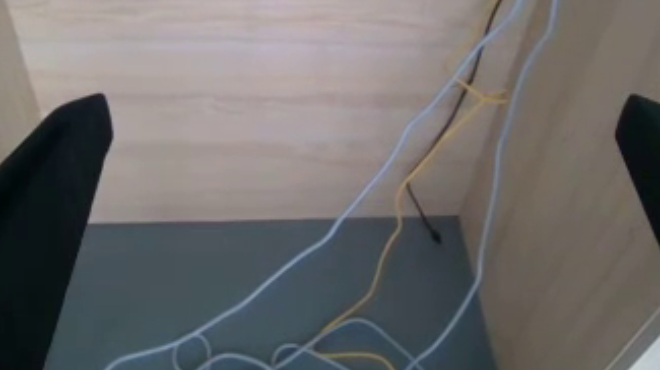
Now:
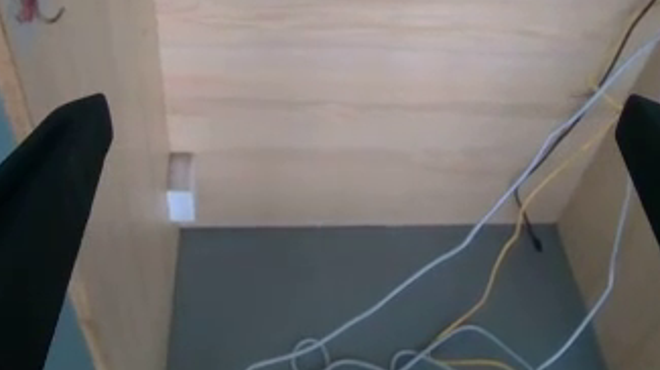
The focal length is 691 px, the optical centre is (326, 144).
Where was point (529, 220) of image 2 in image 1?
[423, 212]
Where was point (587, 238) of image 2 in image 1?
[479, 231]
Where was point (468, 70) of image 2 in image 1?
[335, 60]
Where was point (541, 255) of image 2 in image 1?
[439, 247]
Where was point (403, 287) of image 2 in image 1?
[294, 280]
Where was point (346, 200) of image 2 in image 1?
[239, 193]
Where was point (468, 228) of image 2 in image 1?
[367, 222]
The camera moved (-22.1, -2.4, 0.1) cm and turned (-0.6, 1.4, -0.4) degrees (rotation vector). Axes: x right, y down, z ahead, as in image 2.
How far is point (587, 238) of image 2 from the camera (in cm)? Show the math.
Match in image 1: (479, 231)
Lens distortion: small
Without the rotation = (479, 231) rotated by (0.6, -1.4, 0.4) degrees = (461, 224)
Shift in x = 461 - 587 = -126 px
Pixels from centre = 461 - 326 = 135 px
Depth = (focal length * move right - pixels from centre * move ahead) / shift = (691 * (-22.1) - 135 * 0.1) / (-126) = (-15271.1 - 13.5) / (-126) = -15284.6 / (-126) = 121.3 cm
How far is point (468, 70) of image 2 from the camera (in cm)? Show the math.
Match in image 1: (335, 60)
Lens distortion: small
Without the rotation = (335, 60) rotated by (0.6, -1.4, 0.4) degrees = (319, 53)
Shift in x = 319 - 468 = -149 px
Pixels from centre = 319 - 326 = -7 px
Depth = (focal length * move right - pixels from centre * move ahead) / shift = (691 * (-22.1) - (-7) * 0.1) / (-149) = (-15271.1 - (-0.7)) / (-149) = -15270.4 / (-149) = 102.5 cm
